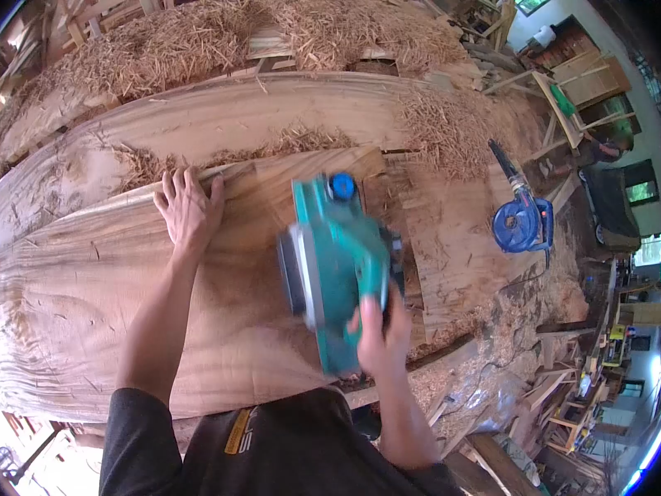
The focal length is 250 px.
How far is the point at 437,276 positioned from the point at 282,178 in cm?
40.1

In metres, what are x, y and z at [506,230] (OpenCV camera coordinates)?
(0.489, -0.051, 0.580)

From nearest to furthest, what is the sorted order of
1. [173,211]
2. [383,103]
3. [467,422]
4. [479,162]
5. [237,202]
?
[173,211], [237,202], [383,103], [479,162], [467,422]

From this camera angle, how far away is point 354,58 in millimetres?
611

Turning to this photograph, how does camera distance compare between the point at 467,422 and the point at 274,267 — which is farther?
the point at 467,422

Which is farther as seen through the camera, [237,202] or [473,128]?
[473,128]

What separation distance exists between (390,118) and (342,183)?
368 millimetres

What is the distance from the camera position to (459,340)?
1.598 metres

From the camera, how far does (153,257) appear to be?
1.154ft

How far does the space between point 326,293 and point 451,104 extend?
0.754 metres

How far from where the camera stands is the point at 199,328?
36.1 cm

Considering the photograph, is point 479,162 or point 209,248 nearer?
point 209,248

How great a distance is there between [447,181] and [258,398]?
657 mm

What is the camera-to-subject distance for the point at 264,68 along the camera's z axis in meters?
0.783

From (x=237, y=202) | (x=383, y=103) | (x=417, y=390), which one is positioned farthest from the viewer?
(x=417, y=390)

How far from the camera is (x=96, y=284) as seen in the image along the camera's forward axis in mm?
304

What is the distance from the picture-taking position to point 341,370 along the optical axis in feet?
1.324

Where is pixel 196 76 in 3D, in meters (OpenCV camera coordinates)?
(-0.342, -0.452, 0.481)

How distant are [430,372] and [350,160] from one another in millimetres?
1511

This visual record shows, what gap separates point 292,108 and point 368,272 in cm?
42.3

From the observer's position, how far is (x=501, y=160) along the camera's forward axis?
2.021 ft

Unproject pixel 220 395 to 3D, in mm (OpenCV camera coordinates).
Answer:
(-188, 254, 354)

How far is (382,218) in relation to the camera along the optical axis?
1.541 ft
